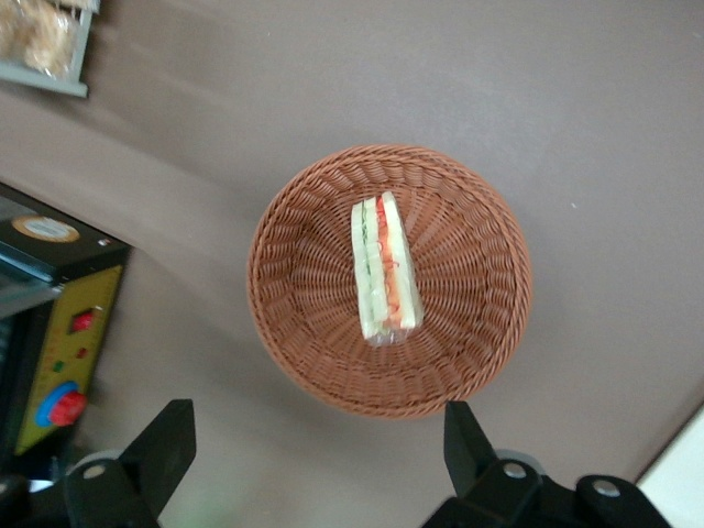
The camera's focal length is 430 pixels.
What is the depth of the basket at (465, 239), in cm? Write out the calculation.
Real span ≈ 28.8 cm
Edges: (249, 281), (530, 281)
Span in pixels = 530 - 249 = 281 px
Distance from the camera = focal length · real span / span in pixels = 430 · 28.8 / 281 = 44.1 cm
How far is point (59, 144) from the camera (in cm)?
51.1
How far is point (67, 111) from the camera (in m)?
0.500
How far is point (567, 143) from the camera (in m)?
0.432
